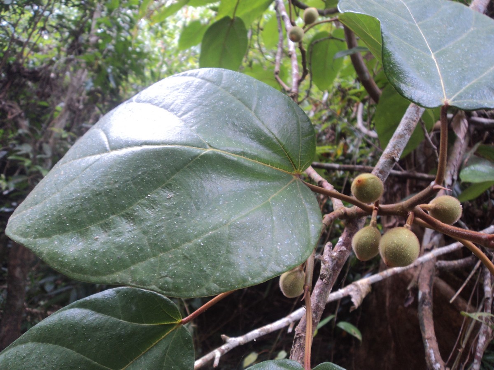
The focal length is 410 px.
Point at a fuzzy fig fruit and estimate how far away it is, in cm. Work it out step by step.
Pixel: (399, 247)
Opposite edges: (380, 256), (417, 237)
Span in the image = √((417 - 380)² + (256 - 237)²) = 42 px
Physical span ≈ 1.6 cm
Distance from the camera = focal length · physical span / span in the image = 410 · 1.6 / 42 = 15.6 cm
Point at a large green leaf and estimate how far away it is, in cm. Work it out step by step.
Pixel: (181, 189)
Opposite edges: (10, 236), (312, 155)
Span in the image = √((312 - 10)² + (236 - 155)²) = 313 px
Physical span ≈ 10.7 cm
Distance from the camera = focal length · physical span / span in the image = 410 · 10.7 / 313 = 14.0 cm
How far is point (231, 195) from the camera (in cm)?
14.5
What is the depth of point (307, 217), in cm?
15.0
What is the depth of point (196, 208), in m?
0.136
